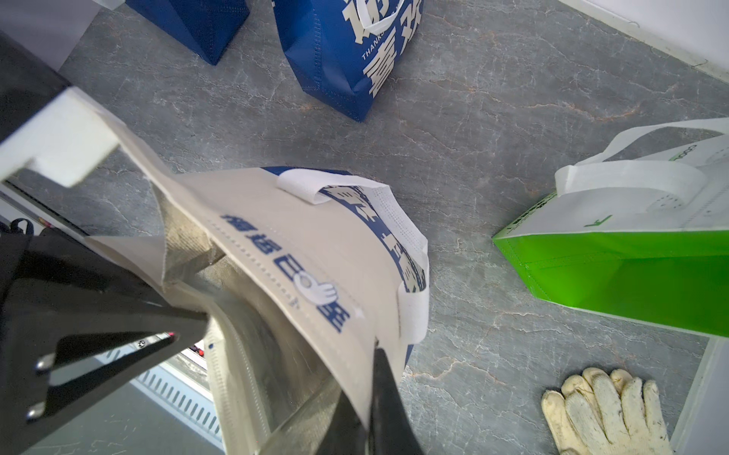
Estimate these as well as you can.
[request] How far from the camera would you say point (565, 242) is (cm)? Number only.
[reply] 24.5
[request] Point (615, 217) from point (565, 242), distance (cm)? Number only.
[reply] 4.9
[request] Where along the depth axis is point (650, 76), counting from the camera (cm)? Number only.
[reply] 41.5
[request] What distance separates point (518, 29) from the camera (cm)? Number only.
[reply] 43.0
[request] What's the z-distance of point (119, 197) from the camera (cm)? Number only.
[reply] 41.5
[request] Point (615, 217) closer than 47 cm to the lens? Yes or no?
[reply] Yes.
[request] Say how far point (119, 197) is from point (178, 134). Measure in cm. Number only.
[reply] 13.4
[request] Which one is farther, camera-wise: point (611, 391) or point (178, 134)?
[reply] point (178, 134)
